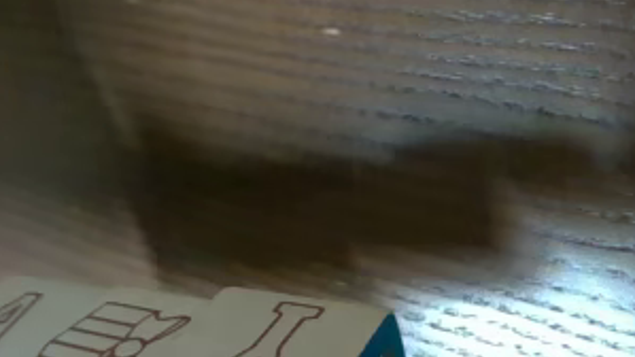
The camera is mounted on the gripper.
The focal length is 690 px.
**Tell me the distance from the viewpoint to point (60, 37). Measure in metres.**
0.17 metres

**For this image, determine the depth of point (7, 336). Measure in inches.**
5 inches

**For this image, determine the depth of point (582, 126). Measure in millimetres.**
114 millimetres

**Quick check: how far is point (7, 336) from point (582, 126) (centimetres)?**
10 centimetres

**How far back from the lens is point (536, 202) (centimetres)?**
12 centimetres

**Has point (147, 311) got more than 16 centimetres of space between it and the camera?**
no

